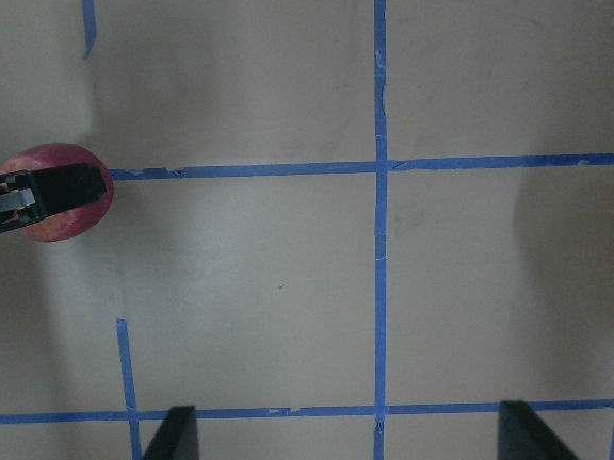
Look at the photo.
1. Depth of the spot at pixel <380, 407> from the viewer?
around 19.2 inches
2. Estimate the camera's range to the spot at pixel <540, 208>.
around 17.4 inches
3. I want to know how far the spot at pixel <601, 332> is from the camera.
around 18.3 inches
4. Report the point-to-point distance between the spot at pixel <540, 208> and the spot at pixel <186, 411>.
around 15.6 inches
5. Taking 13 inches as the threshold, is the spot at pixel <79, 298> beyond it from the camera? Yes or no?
yes
